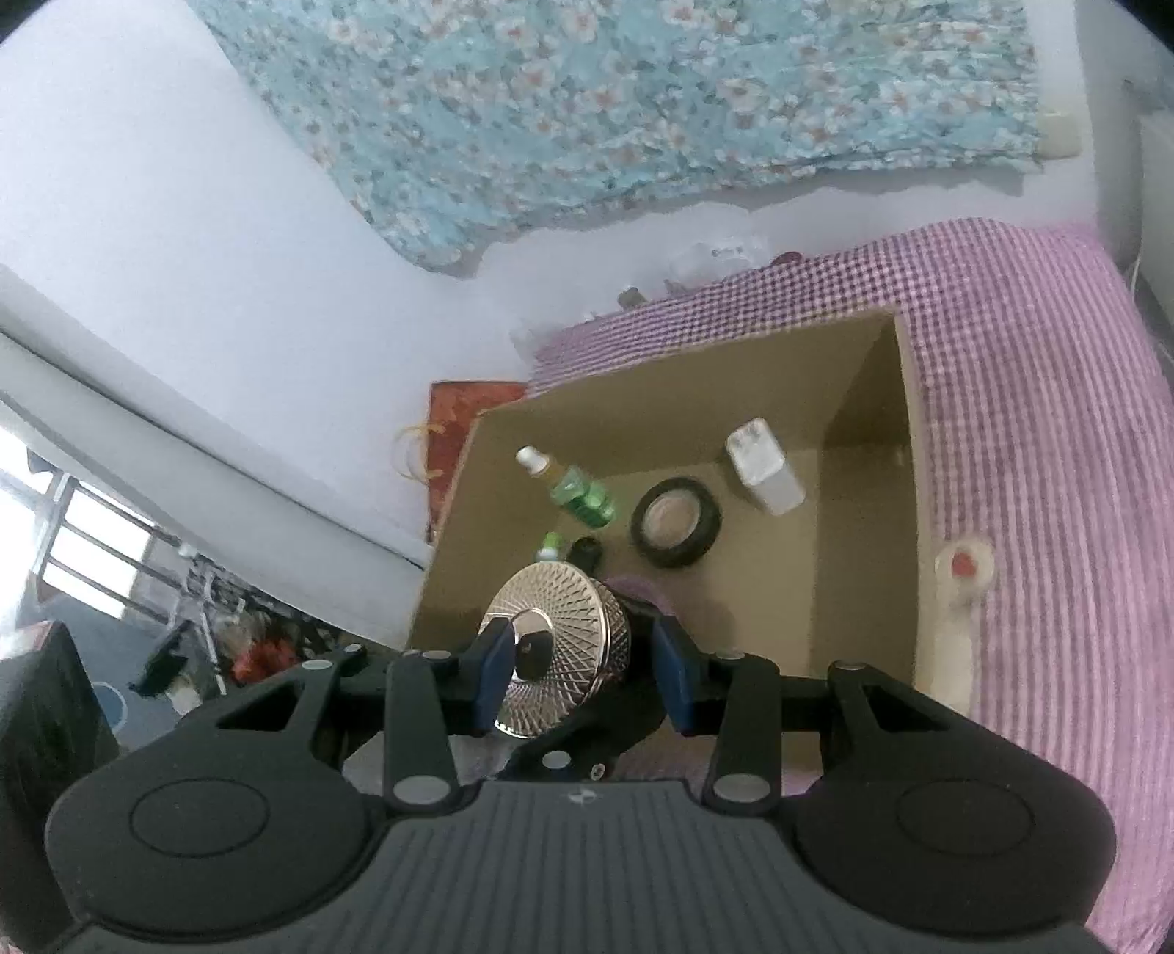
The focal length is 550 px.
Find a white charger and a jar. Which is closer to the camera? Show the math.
White charger: pixel (764, 474), depth ~ 30.3 cm
Jar: pixel (558, 646), depth ~ 13.1 cm
Depths: 13.1 < 30.3
Closer: jar
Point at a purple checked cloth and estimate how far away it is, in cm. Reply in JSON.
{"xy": [1043, 412], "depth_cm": 24.3}
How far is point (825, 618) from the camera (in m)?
0.287
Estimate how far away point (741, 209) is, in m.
0.828
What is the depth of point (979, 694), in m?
0.211
